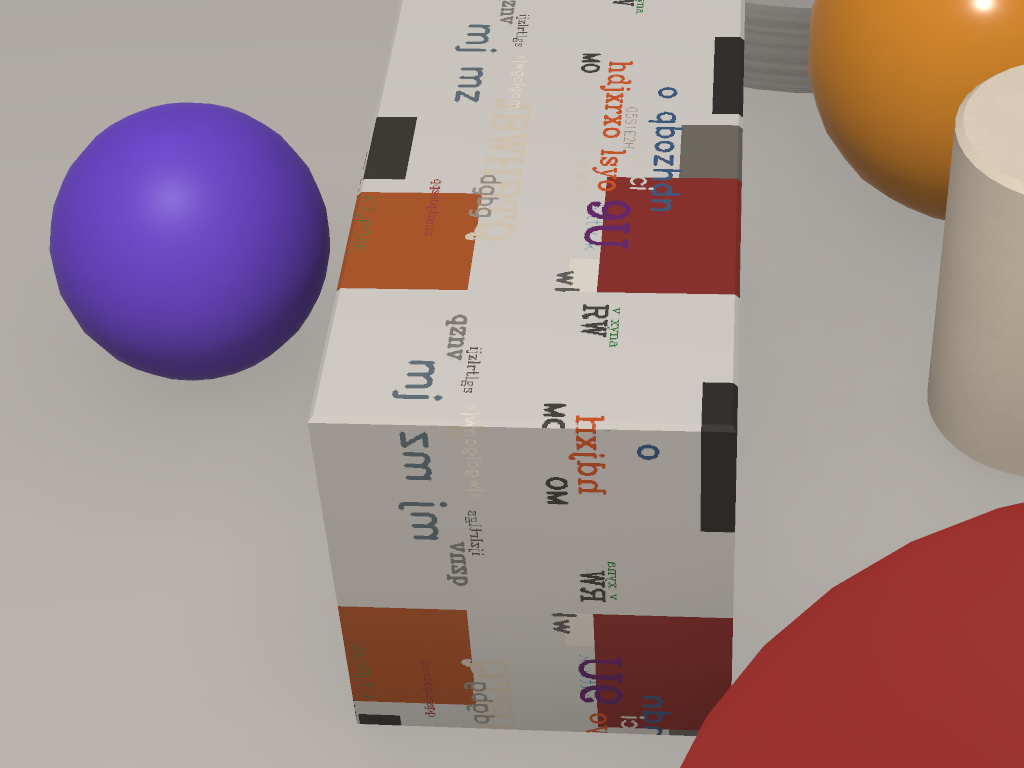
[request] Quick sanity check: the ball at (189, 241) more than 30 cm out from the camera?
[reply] Yes
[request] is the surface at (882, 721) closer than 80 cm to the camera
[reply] Yes
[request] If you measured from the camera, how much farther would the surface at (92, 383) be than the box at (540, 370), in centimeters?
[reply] 11.8
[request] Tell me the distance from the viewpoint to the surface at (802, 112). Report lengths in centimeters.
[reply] 52.1
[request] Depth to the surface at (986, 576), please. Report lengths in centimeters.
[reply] 39.1
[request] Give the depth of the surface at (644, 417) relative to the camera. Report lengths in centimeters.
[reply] 33.9
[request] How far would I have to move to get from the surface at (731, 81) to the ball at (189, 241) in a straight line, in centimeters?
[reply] 10.8
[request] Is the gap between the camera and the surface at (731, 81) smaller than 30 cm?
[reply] No
